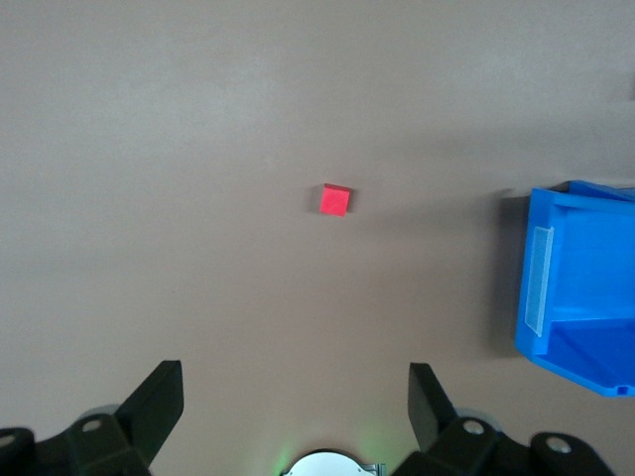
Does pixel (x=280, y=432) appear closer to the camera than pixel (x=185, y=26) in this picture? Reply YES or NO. NO
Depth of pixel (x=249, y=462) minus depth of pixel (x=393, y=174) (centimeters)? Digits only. 16.8
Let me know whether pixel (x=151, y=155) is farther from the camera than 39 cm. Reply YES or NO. YES
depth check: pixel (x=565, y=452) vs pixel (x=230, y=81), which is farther pixel (x=230, y=81)
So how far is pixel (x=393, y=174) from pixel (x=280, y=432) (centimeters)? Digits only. 48.8
